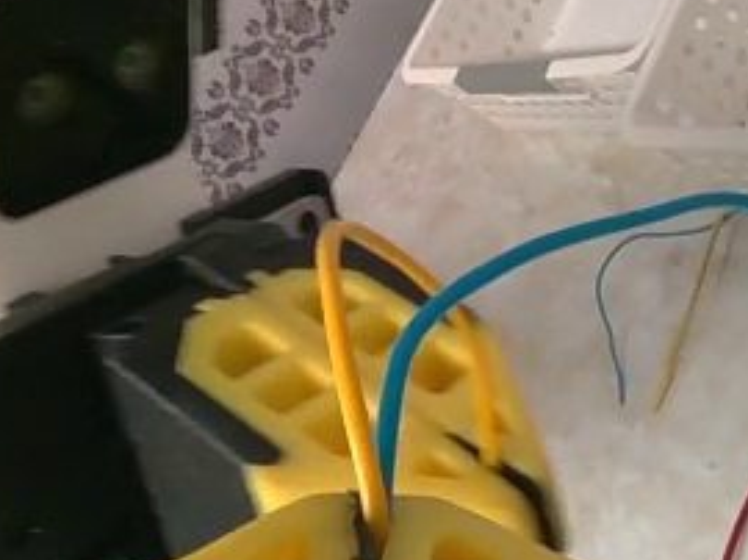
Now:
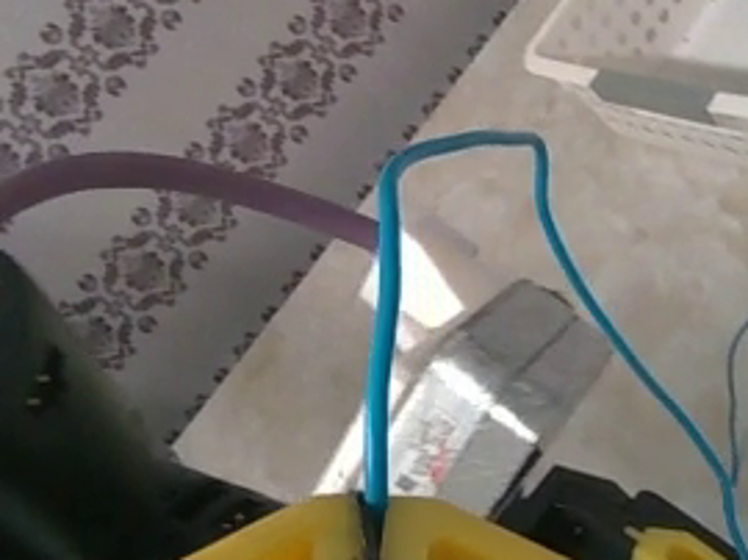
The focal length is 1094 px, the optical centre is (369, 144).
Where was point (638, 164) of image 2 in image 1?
[523, 151]
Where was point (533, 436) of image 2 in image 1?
moved
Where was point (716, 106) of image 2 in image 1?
[552, 73]
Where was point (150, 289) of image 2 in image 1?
hidden
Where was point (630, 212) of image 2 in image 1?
[520, 193]
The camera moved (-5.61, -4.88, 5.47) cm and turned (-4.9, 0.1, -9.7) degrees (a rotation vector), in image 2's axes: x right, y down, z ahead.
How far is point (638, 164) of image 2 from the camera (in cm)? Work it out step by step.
In image 1: (523, 151)
Lens distortion: small
With the camera's turn undone = (523, 151) rotated by (4.9, -0.1, 9.7) degrees = (526, 84)
Parallax in x = 526 - 638 = -112 px
Pixels from centre = 526 - 369 = 157 px
Depth = (focal length * move right - pixels from centre * move ahead) / parallax = (1094 * (-5.61) - 157 * 5.47) / (-112) = (-6137.34 - 858.79) / (-112) = -6996.13 / (-112) = 62.5 cm
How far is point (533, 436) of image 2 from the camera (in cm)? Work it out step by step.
In image 1: it moved, so can't triangulate
Depth: about 19.4 cm
